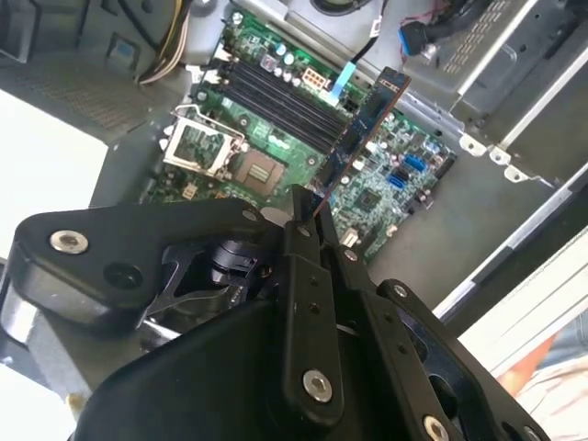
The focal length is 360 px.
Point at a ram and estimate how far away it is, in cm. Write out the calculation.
Location: (360, 130)
Opposite edges: (316, 188), (399, 72)
Size in the image = √((399 − 316)² + (188 − 72)²) = 143 px
True size ≈ 5.4 cm
Distance = focal length × true size ÷ size in the image = 360 × 5.4 ÷ 143 = 13.6 cm
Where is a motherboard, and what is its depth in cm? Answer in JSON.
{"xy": [381, 187], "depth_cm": 37.0}
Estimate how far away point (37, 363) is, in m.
0.07
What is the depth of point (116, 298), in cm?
6.6
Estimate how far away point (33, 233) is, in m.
0.07
